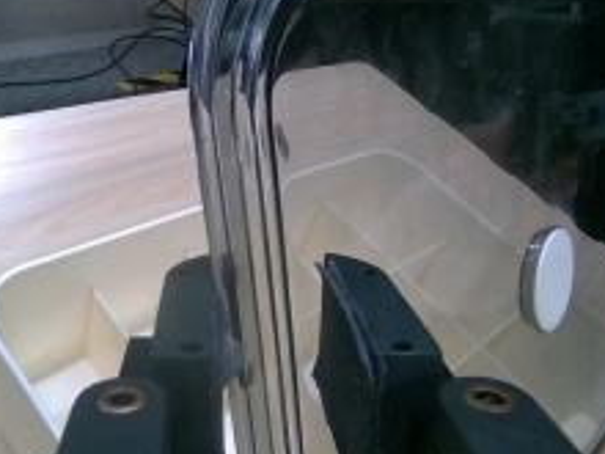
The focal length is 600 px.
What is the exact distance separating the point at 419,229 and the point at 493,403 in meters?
0.138

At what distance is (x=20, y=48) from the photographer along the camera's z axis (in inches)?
60.96

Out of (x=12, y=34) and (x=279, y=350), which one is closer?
(x=279, y=350)

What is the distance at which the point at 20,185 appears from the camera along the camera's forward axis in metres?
0.362

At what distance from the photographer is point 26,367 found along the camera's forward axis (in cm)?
26.2

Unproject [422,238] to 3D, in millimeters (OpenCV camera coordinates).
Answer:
(40, 4, 211)

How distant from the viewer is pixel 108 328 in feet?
0.865

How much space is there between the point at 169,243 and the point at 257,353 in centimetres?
20.6

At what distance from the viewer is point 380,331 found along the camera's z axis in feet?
0.274

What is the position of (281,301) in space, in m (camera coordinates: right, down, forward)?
(-0.003, 0.012, 0.093)

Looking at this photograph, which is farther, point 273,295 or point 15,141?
point 15,141

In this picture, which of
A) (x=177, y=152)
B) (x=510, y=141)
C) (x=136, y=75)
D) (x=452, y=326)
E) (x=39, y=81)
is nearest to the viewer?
(x=452, y=326)

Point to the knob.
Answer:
(548, 276)

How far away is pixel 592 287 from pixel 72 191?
0.983 feet

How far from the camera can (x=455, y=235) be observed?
0.745ft

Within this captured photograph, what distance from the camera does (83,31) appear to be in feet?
5.660

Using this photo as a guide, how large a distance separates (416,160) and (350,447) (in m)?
0.133

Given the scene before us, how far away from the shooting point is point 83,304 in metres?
0.266
